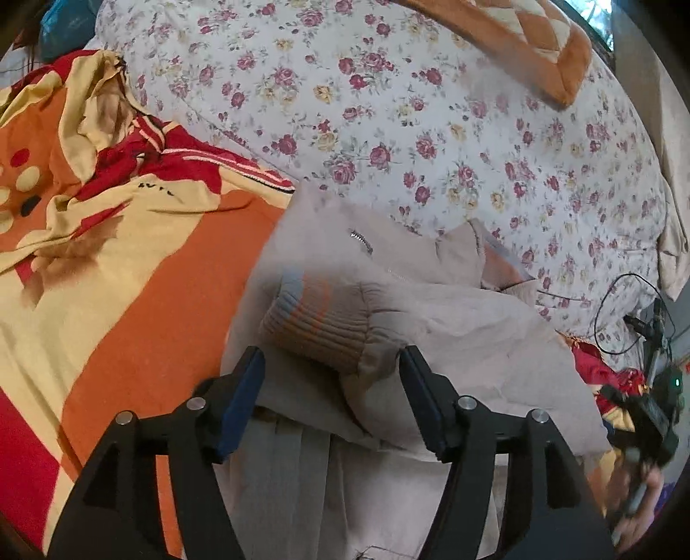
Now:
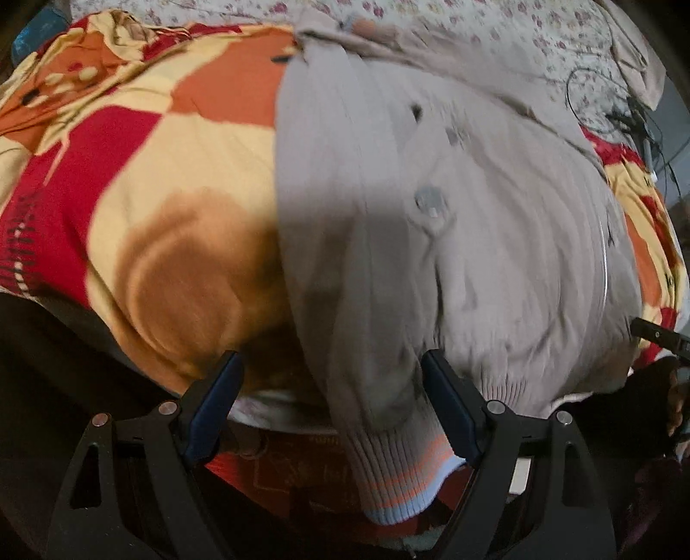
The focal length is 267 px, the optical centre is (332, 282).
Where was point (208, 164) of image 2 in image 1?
out of view
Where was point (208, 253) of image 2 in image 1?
out of view
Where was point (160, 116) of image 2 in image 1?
[58, 472]
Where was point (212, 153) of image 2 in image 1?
out of view
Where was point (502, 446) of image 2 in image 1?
on the gripper
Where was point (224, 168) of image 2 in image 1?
out of view
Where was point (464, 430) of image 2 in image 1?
on the gripper
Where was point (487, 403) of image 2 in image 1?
on the gripper
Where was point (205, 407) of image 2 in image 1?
on the gripper
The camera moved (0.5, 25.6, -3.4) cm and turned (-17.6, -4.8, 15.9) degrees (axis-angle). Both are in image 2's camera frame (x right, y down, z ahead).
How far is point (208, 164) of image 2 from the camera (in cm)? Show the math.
In image 1: out of view, so can't triangulate
Depth ≈ 12.9 cm
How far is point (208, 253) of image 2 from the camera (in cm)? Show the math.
In image 1: out of view, so can't triangulate
Depth ≈ 11.6 cm
